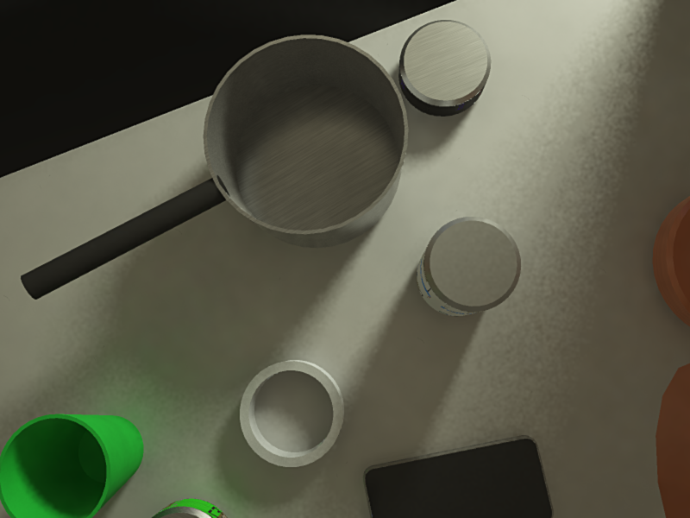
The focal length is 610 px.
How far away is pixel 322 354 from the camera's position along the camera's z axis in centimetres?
57.3

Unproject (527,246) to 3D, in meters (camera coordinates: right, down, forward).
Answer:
(0.172, -0.012, 0.574)

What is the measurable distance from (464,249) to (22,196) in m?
0.44

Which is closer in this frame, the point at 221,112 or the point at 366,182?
the point at 221,112

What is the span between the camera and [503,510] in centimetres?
53.8

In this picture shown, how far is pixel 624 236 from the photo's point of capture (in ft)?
1.87

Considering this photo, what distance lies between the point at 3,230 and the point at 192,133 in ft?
0.69

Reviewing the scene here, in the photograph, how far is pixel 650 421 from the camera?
1.798 ft

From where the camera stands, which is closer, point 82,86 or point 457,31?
point 457,31

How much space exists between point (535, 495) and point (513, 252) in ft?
0.75

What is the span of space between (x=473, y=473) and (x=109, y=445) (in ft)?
1.02

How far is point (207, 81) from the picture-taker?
0.79m

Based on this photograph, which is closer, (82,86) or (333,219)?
(333,219)

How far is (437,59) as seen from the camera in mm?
566

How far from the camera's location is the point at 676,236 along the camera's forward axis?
533mm

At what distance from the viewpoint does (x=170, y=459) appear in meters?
0.57

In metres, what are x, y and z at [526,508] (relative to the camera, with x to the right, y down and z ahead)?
(0.160, 0.219, 0.537)

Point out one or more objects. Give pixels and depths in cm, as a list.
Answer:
- cup (67, 464): 55.3 cm
- can (468, 267): 46.5 cm
- pot (279, 154): 59.6 cm
